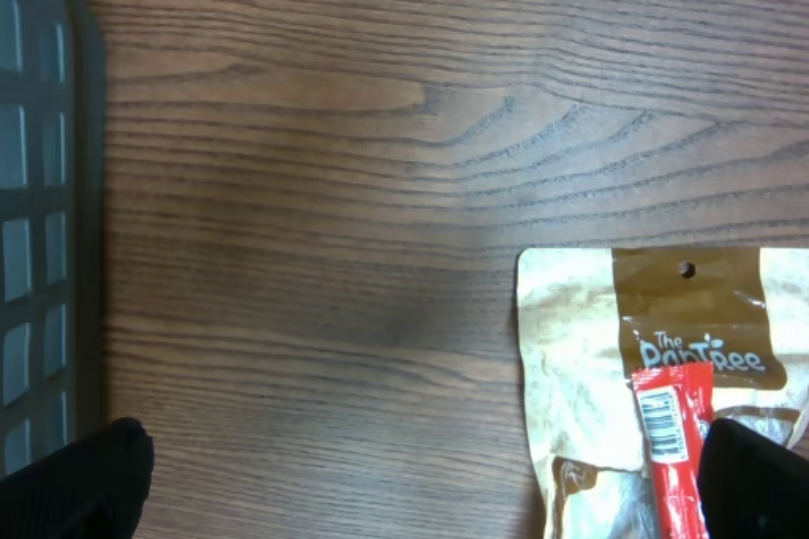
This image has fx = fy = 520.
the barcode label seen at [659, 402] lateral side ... right
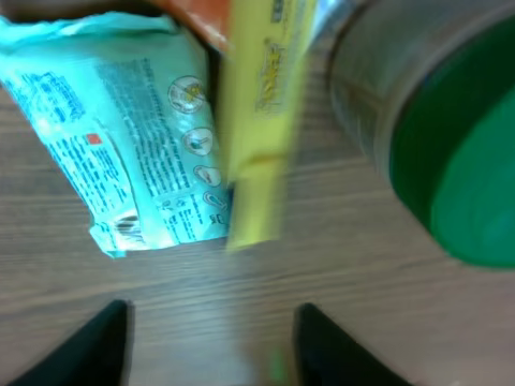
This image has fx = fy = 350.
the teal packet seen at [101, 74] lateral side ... left
